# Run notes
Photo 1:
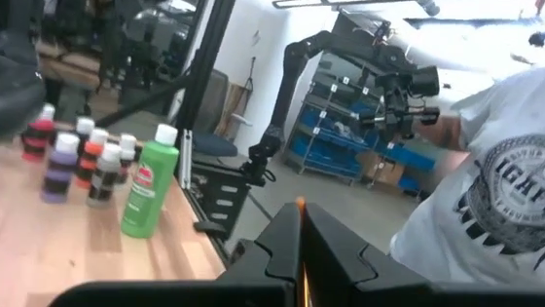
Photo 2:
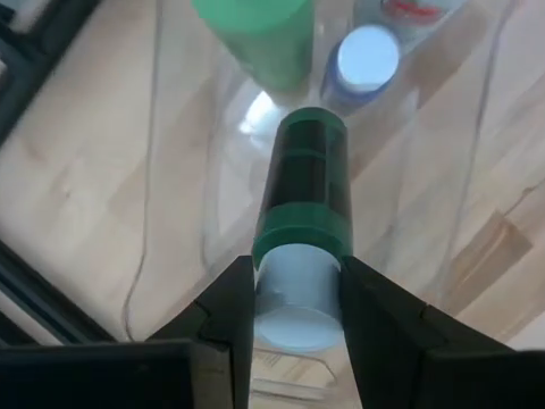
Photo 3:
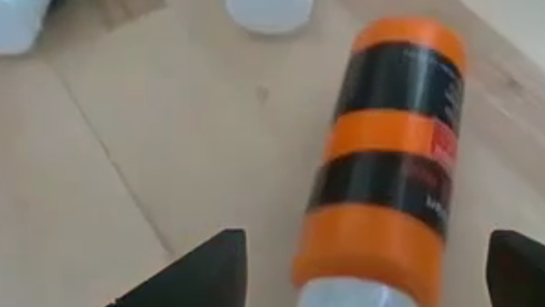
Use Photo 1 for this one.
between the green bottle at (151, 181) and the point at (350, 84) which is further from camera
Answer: The point at (350, 84) is further away.
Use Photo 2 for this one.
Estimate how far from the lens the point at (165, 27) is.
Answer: I'd estimate 0.27m.
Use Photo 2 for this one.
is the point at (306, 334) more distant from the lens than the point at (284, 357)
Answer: No
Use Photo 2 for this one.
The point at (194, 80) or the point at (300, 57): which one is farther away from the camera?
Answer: the point at (194, 80)
